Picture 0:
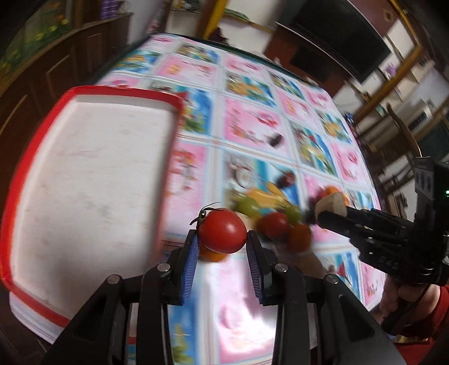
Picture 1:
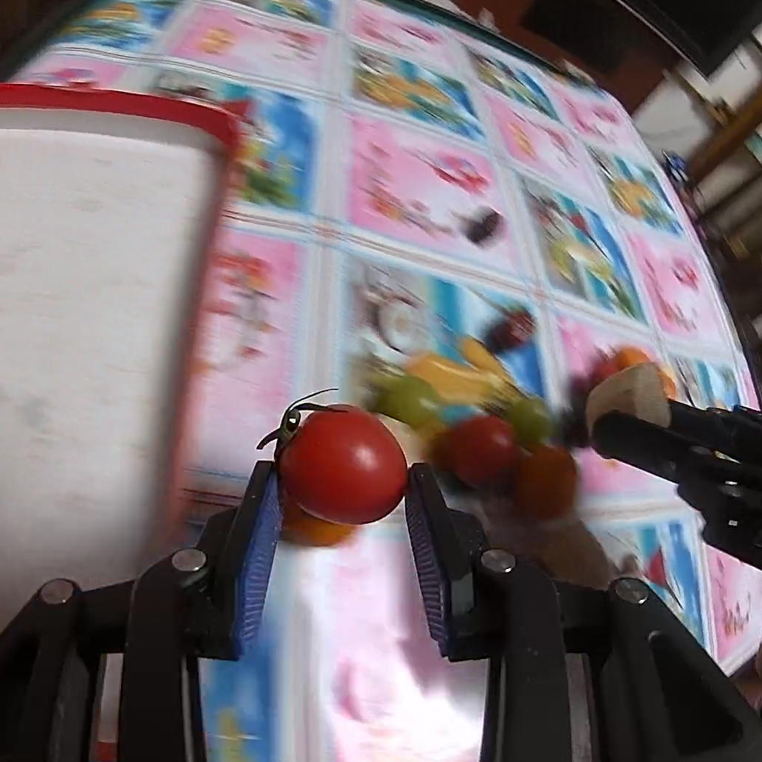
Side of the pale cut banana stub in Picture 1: right.
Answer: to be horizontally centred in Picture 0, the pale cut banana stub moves left.
